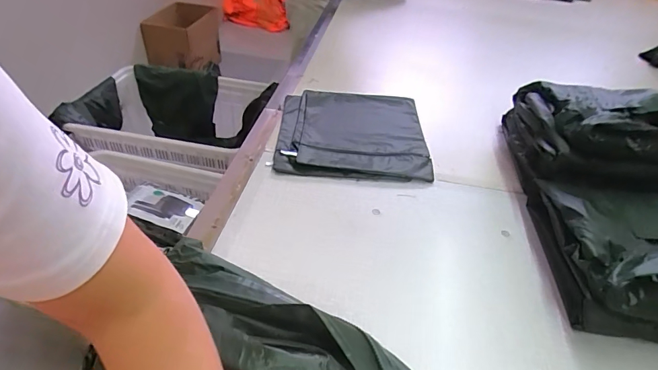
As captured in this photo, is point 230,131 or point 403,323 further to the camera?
point 230,131

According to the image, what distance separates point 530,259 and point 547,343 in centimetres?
14.9

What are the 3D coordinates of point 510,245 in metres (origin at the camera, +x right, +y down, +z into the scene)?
(0.297, 0.100, 0.650)

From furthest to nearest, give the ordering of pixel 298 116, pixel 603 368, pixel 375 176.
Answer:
pixel 298 116 → pixel 375 176 → pixel 603 368

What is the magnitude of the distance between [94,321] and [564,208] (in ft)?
2.09

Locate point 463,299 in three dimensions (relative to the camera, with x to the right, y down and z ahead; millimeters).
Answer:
(188, 159, 553)

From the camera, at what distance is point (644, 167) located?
0.65 m

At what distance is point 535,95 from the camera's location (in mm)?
802

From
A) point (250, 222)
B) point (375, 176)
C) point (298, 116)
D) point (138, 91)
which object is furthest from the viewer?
point (138, 91)

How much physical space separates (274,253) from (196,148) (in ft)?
3.30

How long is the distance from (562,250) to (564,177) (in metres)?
0.17

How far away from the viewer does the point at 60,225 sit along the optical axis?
221 mm

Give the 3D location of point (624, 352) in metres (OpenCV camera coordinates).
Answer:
(0.387, 0.219, 0.520)

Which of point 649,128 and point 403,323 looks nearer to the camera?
point 403,323

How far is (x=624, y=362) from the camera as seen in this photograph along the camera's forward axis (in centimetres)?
50.9

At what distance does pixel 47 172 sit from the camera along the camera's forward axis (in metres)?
0.21

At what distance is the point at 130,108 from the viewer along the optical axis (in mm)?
1869

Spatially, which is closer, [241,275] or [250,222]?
[241,275]

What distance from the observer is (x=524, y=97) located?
82.3 centimetres

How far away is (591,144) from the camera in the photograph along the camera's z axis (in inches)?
25.35

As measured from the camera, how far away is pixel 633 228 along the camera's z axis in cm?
58.8

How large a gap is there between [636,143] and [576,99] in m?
0.14

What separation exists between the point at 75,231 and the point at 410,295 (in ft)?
1.43
